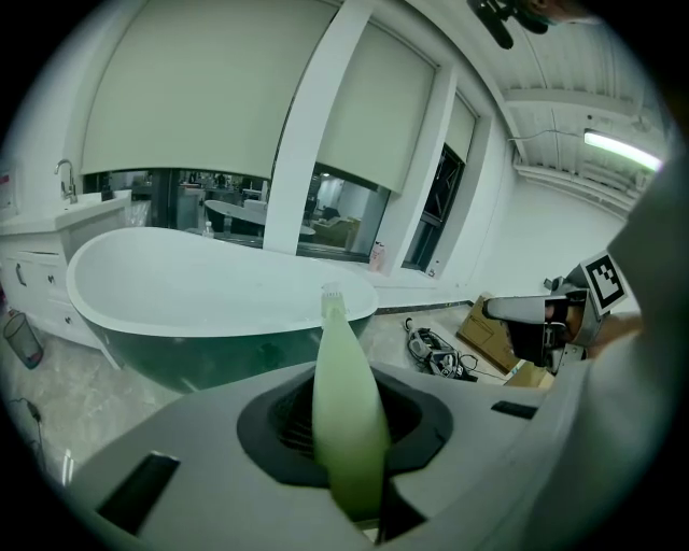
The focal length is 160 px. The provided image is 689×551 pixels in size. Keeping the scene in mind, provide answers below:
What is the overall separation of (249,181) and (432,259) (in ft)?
6.518

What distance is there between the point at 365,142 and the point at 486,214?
184.2cm

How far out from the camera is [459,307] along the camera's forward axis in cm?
239.8

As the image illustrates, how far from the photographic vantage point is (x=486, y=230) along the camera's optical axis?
180.2cm

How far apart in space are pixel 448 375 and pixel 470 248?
5.550ft

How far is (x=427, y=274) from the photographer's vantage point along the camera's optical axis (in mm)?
1842

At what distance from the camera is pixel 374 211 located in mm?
1449

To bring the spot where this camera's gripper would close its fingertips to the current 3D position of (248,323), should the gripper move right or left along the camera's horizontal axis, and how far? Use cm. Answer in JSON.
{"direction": "left", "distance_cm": 54.0}

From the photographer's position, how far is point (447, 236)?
166.8cm

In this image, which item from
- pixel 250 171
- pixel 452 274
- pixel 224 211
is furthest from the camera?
pixel 452 274

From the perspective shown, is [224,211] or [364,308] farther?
[224,211]

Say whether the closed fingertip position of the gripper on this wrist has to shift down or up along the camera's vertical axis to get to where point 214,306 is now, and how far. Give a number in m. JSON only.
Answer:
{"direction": "down", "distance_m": 0.103}

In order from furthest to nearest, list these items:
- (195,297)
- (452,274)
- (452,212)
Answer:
(452,274)
(452,212)
(195,297)

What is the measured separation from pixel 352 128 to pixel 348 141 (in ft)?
0.325

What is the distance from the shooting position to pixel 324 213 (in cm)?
127.8

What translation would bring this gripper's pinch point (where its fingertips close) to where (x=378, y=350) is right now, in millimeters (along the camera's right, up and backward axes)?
(251, -500, -1035)

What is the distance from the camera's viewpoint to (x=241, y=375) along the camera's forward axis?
40.6cm

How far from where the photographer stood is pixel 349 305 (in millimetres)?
899

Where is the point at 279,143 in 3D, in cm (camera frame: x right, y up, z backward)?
(-36.8, 76.1, -73.9)

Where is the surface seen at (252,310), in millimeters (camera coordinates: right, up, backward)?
(-523, -194, -851)

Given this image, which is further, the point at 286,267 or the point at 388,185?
the point at 388,185

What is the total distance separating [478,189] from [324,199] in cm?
168.2

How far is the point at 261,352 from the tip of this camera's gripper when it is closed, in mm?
400

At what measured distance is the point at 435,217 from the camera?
164.4cm

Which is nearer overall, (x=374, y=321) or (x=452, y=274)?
(x=374, y=321)

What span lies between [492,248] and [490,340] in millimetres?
1711

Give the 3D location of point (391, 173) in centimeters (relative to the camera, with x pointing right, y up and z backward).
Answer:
(36.8, 80.2, -111.5)
